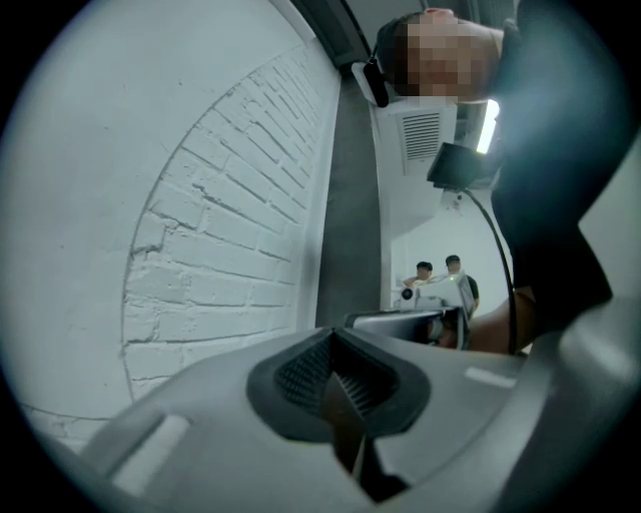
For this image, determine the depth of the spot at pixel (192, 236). Approximately 0.206 m.
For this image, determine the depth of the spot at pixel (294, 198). Approximately 0.441 m.
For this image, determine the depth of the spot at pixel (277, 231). Approximately 0.383 m.
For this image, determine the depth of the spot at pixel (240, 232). Approximately 0.291 m.
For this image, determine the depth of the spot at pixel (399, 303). Approximately 0.190 m.
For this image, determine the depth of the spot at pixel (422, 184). Approximately 1.793 m.
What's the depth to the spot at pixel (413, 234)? Roughly 2.862 m.
